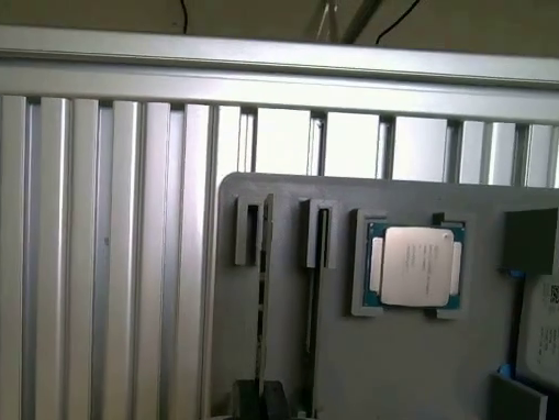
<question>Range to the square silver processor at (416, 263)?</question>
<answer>Depth: 22.7 cm.</answer>
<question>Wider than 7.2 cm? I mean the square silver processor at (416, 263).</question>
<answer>Nope</answer>
